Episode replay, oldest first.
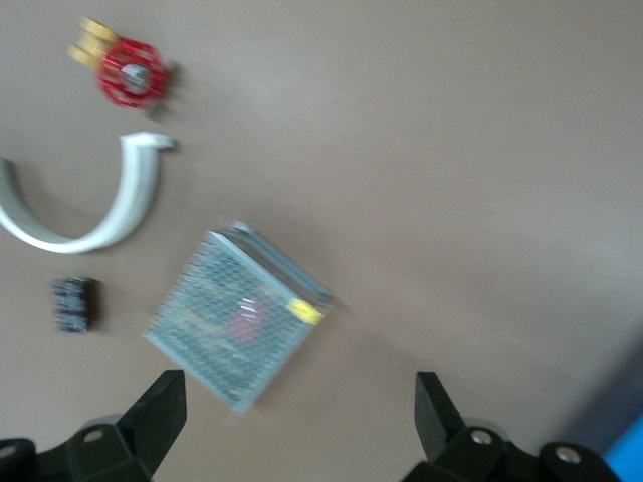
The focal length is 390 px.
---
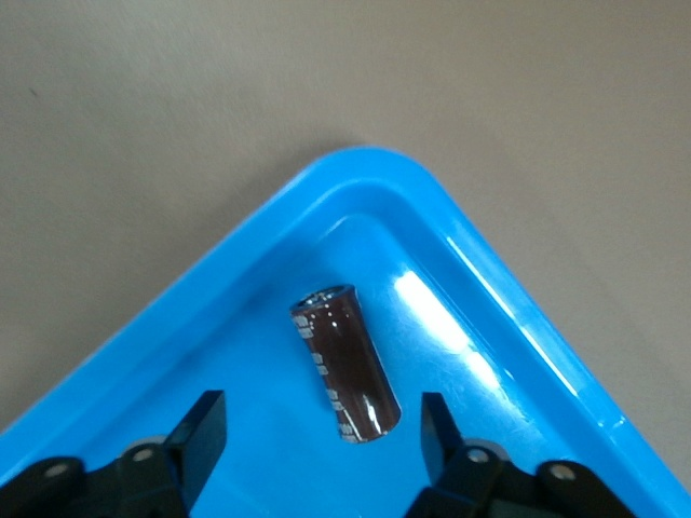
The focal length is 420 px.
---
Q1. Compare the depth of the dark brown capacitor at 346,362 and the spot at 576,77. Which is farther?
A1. the spot at 576,77

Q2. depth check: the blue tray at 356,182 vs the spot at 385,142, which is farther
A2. the spot at 385,142

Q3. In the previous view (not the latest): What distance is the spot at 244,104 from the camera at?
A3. 0.308 m

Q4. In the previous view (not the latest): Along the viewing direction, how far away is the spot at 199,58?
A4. 0.309 m

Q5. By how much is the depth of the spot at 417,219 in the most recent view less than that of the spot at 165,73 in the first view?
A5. 0.139 m

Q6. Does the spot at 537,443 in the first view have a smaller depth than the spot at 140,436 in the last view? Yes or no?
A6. no

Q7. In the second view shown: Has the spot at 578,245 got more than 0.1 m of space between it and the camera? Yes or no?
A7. yes

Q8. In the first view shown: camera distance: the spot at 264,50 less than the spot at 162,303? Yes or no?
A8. yes

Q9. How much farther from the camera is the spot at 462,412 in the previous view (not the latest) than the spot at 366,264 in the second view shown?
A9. 0.121 m

